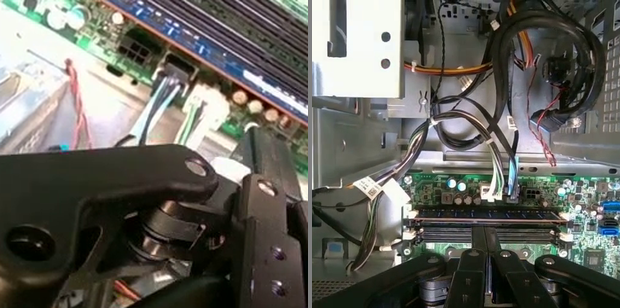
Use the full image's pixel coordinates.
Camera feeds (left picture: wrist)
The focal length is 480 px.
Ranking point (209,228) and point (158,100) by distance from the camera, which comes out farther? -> Point (158,100)
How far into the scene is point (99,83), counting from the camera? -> 26.0 cm
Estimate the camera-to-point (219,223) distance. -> 11.2 cm
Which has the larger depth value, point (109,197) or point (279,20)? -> Point (279,20)
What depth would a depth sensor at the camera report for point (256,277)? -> 8.1 cm
